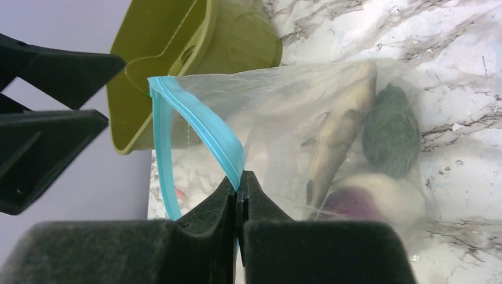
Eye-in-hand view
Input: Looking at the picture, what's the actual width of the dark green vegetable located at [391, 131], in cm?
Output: approximately 6.4 cm
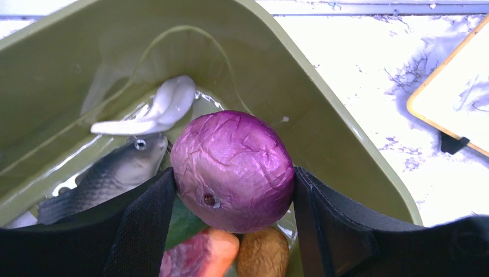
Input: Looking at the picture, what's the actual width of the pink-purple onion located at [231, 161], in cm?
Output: approximately 6.2 cm
